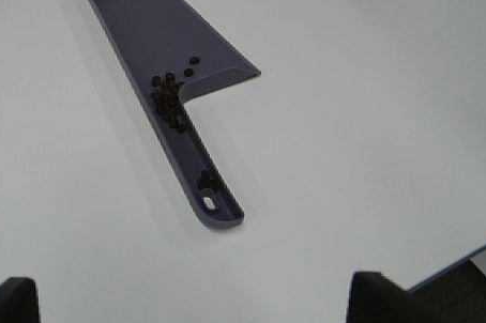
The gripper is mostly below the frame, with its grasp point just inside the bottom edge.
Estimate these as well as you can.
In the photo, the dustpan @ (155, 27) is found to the left of the gripper.
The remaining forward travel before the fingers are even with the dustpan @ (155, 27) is 17.5 inches.
